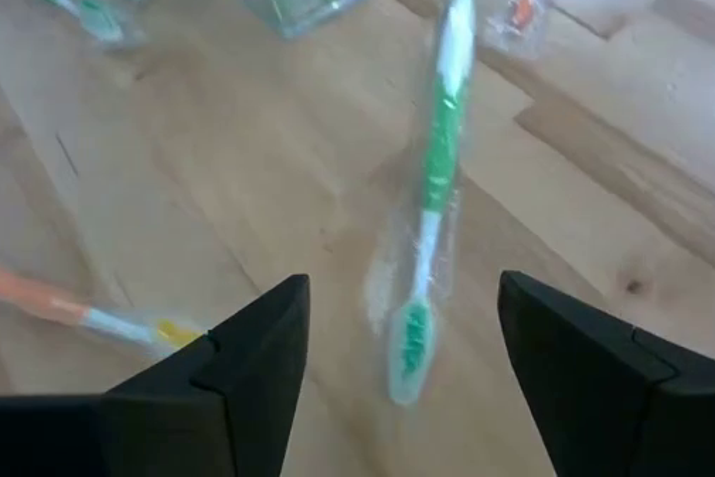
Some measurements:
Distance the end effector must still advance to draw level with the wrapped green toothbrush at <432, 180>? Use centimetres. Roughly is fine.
7
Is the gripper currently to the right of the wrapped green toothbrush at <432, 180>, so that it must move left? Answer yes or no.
No.
